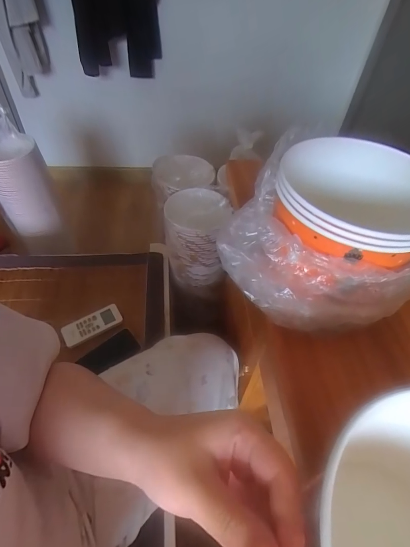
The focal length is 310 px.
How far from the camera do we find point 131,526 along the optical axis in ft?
1.481

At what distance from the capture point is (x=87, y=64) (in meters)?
1.409

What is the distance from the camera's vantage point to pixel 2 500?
0.248 meters

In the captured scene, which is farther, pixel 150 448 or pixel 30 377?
pixel 30 377

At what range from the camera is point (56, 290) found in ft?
2.571

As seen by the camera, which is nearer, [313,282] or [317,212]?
[317,212]

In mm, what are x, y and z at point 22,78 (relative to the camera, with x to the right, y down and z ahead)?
(-847, -906, 1451)

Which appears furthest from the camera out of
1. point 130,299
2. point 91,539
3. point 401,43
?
point 401,43

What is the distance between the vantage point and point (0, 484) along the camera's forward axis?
0.814ft

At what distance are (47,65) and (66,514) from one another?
1.774 m

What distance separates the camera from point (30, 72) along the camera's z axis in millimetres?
1427

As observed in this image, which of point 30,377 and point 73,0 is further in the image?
point 73,0

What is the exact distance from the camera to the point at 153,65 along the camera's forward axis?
53.68 inches

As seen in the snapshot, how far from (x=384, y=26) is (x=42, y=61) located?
143.2 cm

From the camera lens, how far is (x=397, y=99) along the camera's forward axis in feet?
4.524

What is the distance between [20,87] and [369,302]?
184.1cm

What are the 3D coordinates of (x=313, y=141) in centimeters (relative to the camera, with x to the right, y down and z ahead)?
(11.8, -14.4, 34.1)

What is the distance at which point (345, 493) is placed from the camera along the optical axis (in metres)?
0.266

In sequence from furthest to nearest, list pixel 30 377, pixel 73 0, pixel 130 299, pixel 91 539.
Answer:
1. pixel 73 0
2. pixel 130 299
3. pixel 91 539
4. pixel 30 377

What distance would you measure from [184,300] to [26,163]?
2.107 ft

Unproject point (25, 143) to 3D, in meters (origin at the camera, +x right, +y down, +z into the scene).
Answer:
(-0.554, -0.399, 0.963)

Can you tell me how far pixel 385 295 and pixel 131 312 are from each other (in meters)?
0.563

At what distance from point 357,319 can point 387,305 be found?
0.032 meters
